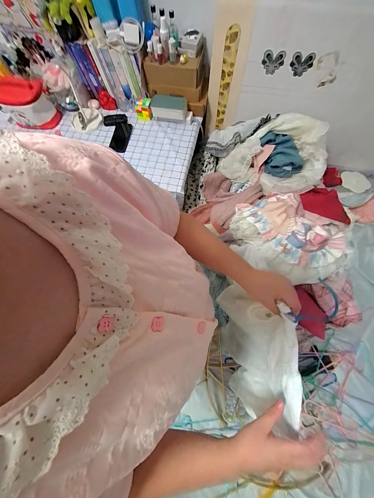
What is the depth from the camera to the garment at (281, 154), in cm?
78.8
